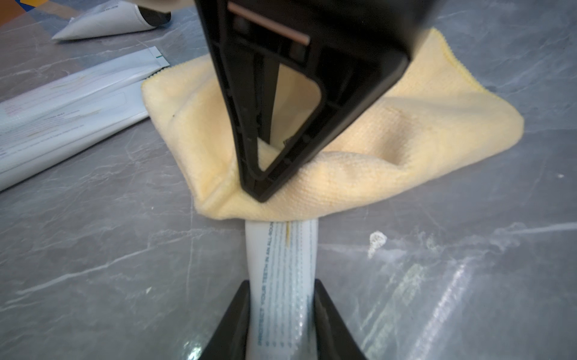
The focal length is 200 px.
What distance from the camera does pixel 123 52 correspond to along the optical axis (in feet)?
0.73

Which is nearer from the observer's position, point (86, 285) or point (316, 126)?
point (316, 126)

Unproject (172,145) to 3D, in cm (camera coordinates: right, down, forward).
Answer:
(-5.9, -1.6, 10.9)

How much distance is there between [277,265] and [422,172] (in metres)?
0.08

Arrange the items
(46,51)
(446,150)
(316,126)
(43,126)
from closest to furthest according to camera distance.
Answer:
(316,126) < (446,150) < (43,126) < (46,51)

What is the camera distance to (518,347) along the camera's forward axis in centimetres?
8.3

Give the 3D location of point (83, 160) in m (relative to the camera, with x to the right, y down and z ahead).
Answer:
(-0.159, -0.012, 0.160)

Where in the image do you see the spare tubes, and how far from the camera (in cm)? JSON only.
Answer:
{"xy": [62, 103], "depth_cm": 16.5}

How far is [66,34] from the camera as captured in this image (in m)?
0.24

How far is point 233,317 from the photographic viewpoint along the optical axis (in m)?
0.07

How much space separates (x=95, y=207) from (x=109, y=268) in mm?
46

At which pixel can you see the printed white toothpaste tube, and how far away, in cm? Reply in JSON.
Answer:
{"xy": [280, 259], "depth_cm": 9.4}

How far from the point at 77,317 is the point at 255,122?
0.458 ft

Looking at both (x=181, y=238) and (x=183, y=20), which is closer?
(x=181, y=238)

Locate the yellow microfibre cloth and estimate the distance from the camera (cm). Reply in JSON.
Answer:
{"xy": [405, 130], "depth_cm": 10.1}

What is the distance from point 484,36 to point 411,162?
158 mm

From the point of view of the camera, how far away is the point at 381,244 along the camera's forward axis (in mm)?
107

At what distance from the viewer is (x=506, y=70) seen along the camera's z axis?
145mm

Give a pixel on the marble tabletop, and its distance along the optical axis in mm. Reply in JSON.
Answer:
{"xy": [109, 249], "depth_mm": 125}

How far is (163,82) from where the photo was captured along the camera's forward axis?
129 millimetres

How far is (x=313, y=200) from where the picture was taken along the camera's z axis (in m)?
0.09
